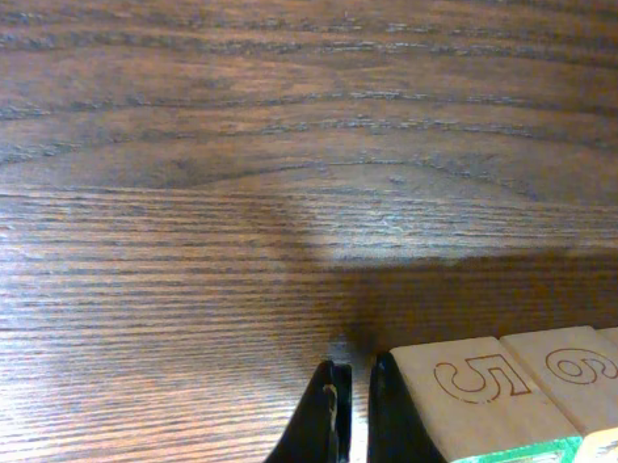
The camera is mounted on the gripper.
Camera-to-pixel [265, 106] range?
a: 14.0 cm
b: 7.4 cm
b: 7.4 cm
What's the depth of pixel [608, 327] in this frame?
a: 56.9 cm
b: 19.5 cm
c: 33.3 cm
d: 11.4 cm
d: 11.4 cm
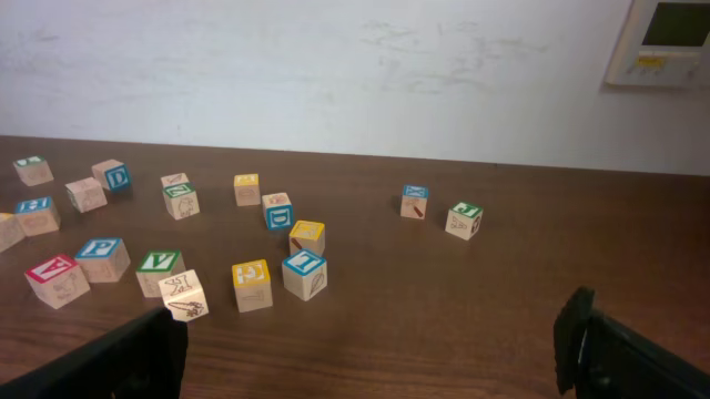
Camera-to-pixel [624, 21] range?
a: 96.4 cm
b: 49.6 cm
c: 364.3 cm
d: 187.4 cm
b: 49.6 cm
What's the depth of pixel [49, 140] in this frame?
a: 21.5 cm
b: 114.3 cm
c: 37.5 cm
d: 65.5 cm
d: 65.5 cm
